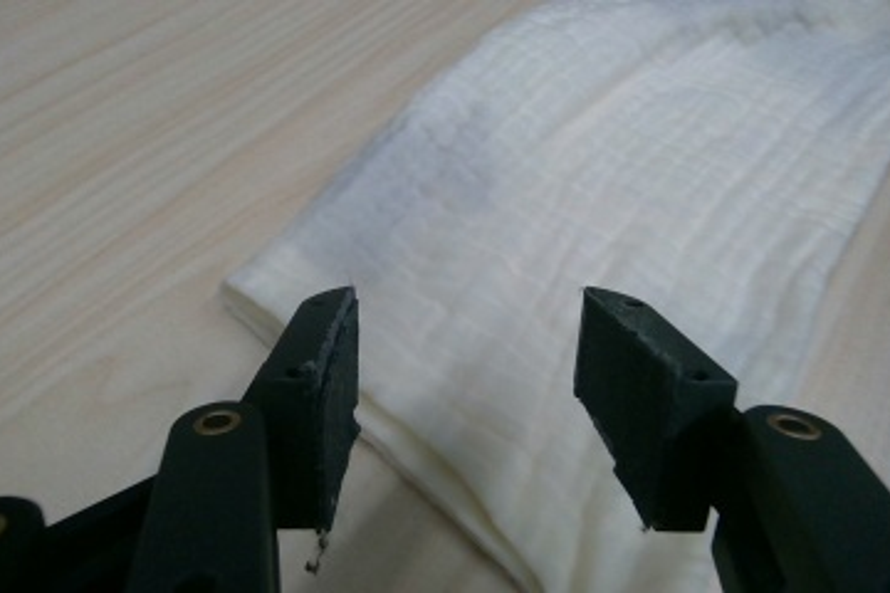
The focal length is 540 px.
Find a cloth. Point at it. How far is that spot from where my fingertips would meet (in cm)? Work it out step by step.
Where the fingertips would meet: pixel (468, 332), depth: about 11.4 cm
Cloth: pixel (646, 154), depth: about 18.8 cm
Ahead = object depth - fingertip depth = 18.8 - 11.4 = 7.4 cm
Right of the fingertips: about 6.9 cm
Down from the fingertips: about -5.8 cm
Total distance = sqrt(ahead^2 + right^2 + down^2) = sqrt(7.4^2 + 6.9^2 + (-5.8)^2) = 11.7 cm
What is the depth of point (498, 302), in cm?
16.0
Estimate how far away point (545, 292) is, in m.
0.162
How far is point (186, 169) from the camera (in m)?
0.180
